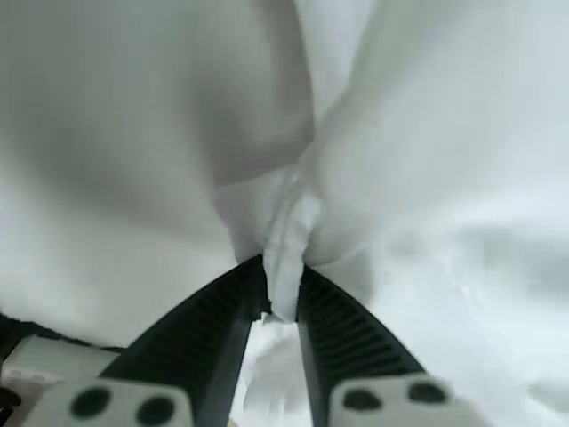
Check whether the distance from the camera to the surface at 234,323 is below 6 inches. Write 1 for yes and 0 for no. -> 1
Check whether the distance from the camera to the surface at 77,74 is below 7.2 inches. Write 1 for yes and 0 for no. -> 1
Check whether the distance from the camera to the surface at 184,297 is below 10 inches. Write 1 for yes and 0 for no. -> 1
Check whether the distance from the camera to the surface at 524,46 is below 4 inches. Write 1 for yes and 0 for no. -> 1
